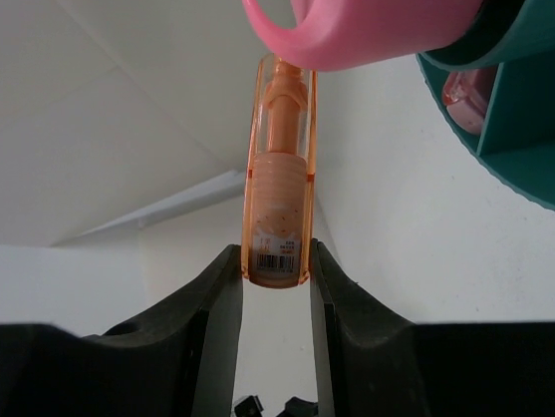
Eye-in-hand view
From the lens, the surface at (520, 204) is about 10.2 inches away.
Of the pair the surface at (510, 34) and the surface at (515, 274), the one farther out is the surface at (515, 274).
From the lens, the surface at (138, 279) is about 43.1 inches away.
The estimated depth of the surface at (80, 78) from the camera is 23.3 inches.
The range from the camera to the surface at (457, 126) is 5.4 inches.
The depth of the surface at (260, 236) is 5.3 inches.
